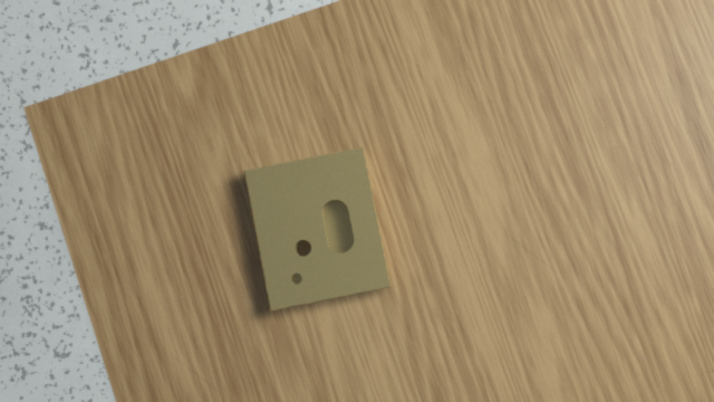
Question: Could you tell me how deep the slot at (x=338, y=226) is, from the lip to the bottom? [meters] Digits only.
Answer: 0.009

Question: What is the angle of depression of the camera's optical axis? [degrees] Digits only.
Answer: 85

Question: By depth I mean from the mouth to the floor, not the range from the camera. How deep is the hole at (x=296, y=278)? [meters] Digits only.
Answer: 0.007

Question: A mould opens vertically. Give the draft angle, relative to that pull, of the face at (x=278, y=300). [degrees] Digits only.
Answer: 90

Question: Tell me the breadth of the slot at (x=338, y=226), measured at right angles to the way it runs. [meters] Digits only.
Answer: 0.015

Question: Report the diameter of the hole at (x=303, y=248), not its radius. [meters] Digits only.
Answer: 0.009

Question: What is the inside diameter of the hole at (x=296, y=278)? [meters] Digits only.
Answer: 0.006

